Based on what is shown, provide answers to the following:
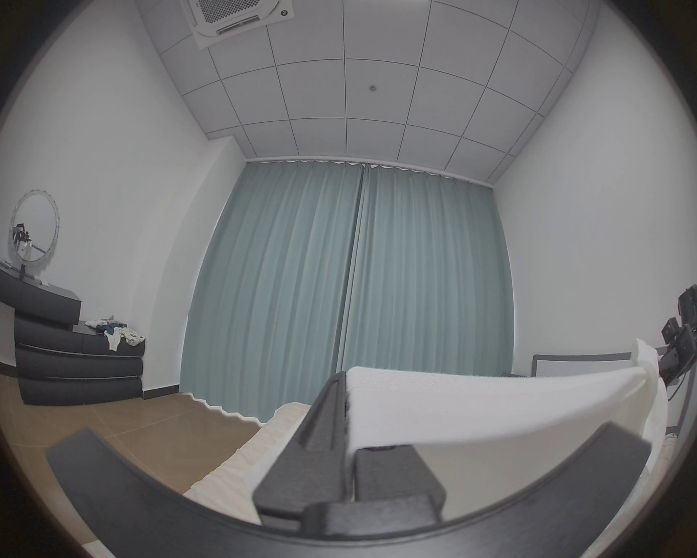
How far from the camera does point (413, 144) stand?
1.715 metres

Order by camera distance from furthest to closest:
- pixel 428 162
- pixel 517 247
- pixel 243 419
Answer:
1. pixel 428 162
2. pixel 517 247
3. pixel 243 419

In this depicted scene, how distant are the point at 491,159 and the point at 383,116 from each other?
4.336 feet

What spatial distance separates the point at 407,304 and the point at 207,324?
192.3 cm

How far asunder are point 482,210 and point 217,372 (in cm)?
333.1

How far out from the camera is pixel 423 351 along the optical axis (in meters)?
1.476

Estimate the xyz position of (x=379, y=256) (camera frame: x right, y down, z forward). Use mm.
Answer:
(299, -206, 1712)

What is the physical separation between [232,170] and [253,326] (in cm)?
190.2

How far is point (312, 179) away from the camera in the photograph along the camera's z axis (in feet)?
6.576

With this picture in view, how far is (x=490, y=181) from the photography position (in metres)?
1.893

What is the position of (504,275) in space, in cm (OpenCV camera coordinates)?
(167.5, -3.7, 164.4)

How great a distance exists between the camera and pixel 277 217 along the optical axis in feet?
6.127

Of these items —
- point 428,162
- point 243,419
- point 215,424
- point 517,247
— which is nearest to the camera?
point 215,424

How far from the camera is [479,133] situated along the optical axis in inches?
53.06

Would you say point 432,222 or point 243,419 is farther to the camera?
point 432,222

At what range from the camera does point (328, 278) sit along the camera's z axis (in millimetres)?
1669

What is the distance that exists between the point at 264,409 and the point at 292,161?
9.048 feet

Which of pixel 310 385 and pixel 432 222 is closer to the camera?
pixel 310 385

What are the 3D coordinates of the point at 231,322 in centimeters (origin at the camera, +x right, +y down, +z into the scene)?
(-110.1, 40.7, 158.3)

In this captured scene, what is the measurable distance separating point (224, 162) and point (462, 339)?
314.2 cm

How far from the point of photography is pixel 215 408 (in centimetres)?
134.0

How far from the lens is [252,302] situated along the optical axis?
1.634 metres

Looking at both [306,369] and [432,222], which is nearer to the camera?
[306,369]
